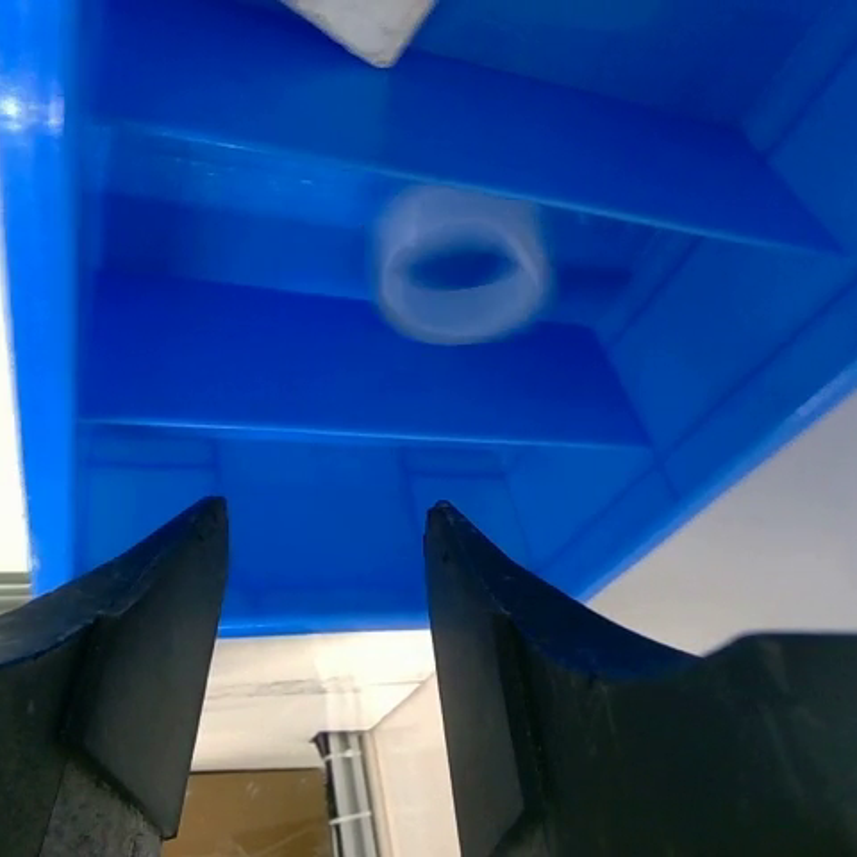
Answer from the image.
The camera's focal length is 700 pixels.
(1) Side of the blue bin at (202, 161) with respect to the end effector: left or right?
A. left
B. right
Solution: A. left
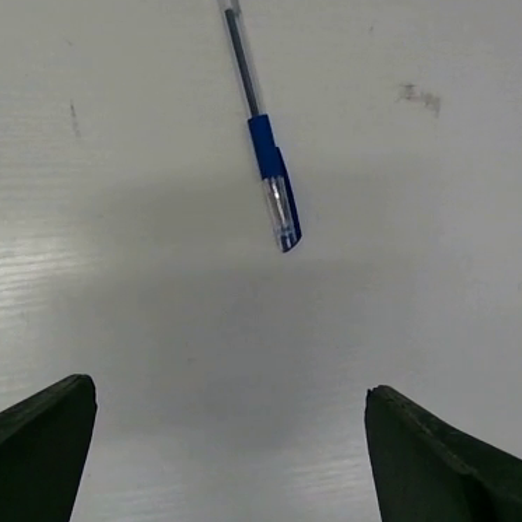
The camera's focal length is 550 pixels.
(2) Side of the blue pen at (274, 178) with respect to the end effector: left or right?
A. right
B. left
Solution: A. right
